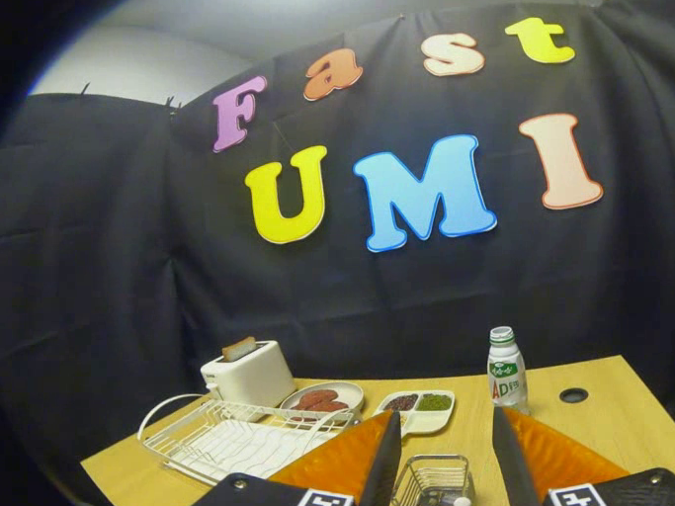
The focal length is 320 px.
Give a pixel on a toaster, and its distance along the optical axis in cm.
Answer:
(246, 374), 66.8 cm

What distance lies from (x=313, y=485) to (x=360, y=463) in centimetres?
2.1

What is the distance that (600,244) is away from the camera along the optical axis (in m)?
0.58

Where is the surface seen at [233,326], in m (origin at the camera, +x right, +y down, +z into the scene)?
(-0.378, 0.273, 1.073)

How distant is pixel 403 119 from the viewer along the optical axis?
83.3cm

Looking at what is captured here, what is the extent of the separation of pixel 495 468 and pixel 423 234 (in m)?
0.64

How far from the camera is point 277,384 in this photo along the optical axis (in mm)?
742

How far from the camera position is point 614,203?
0.56 metres

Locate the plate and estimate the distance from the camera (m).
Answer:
(350, 394), 0.681 m

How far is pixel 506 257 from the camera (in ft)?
2.32

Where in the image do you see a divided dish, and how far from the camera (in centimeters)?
(418, 408), 53.8 centimeters

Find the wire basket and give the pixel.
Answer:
(433,495)

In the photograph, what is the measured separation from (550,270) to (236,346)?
79.8cm

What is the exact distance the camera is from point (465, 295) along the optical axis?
0.75 meters

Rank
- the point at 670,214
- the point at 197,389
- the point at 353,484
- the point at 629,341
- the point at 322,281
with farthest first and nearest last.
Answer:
the point at 197,389
the point at 322,281
the point at 629,341
the point at 670,214
the point at 353,484

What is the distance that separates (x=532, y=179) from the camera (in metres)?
0.67

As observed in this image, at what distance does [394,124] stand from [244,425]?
935 millimetres

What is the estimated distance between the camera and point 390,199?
844 mm

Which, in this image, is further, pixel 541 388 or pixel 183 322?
pixel 183 322

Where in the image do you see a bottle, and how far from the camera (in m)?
(506, 371), 0.396 m

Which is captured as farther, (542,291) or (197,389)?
(197,389)

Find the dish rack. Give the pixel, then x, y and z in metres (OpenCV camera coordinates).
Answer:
(226,438), at (-0.274, 0.415, 0.551)

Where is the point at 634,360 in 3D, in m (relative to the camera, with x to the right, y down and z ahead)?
(0.741, 0.312, 0.523)
